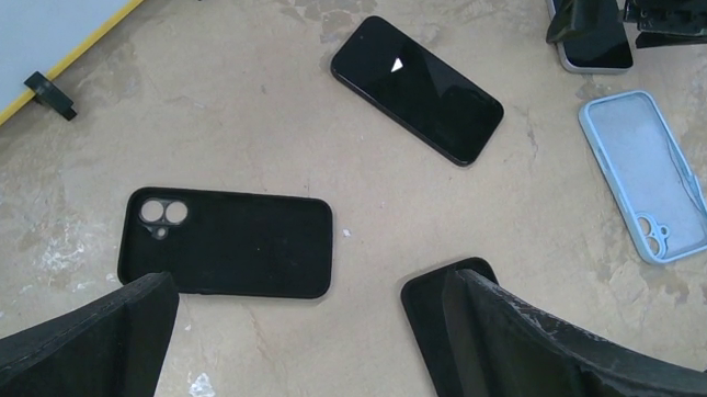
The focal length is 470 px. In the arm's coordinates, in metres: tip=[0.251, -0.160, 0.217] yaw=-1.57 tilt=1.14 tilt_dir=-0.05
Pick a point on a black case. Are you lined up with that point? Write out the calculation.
Black case: at (227, 247)
Spot straight below the gripper: (291, 320)
Error right in the image: about -0.049 m
Error up in the image: about 0.051 m
Image right, in the arm's axes = (cos(yaw), sin(yaw)) = (cos(-1.57), sin(-1.57)) = (0.001, -1.000)
Image up, in the arm's axes = (-sin(yaw), cos(yaw)) = (1.000, 0.001)
Move = error right * image right + error up * image up = -0.049 * (0.001, -1.000) + 0.051 * (1.000, 0.001) = (0.051, 0.049) m
Goal = tip + move = (0.251, -0.160) + (0.051, 0.049) = (0.302, -0.111) m
Distance to move = sqrt(0.051^2 + 0.049^2) = 0.071 m
Lined up (within 0.02 m)? 0.071 >= 0.02, so no
